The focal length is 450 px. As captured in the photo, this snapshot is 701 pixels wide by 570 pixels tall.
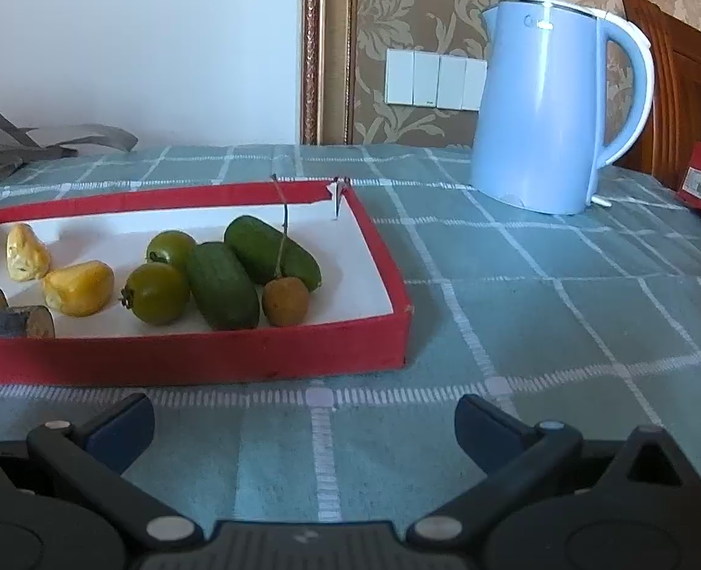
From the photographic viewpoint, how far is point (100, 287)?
24.1 centimetres

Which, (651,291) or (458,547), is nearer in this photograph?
(458,547)

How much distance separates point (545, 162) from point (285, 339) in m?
0.375

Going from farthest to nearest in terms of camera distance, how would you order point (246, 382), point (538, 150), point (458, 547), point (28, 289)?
point (538, 150)
point (28, 289)
point (246, 382)
point (458, 547)

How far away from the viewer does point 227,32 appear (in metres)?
0.673

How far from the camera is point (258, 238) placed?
27.3 centimetres

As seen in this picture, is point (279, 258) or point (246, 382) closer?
point (246, 382)

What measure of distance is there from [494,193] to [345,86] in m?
0.319

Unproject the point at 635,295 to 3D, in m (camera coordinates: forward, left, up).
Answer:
(0.315, -0.229, -0.008)

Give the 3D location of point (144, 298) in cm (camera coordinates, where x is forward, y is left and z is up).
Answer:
(22.6, 10.9, -0.7)

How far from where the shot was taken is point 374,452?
7.21 inches

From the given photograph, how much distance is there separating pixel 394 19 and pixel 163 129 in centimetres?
44.0

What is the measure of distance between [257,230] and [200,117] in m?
0.567

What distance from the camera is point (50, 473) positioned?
0.065m

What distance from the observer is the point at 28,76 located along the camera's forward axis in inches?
24.61

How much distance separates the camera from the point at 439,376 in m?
0.228

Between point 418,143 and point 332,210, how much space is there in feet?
1.386

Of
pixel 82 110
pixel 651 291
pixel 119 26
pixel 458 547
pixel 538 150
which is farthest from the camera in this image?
pixel 82 110

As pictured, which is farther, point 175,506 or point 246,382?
point 246,382

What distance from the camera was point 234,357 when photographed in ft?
0.645

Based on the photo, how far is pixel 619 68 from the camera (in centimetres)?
74.1

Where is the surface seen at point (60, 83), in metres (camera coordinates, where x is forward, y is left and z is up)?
(0.650, 0.518, 0.373)

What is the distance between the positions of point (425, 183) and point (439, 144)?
0.908 feet
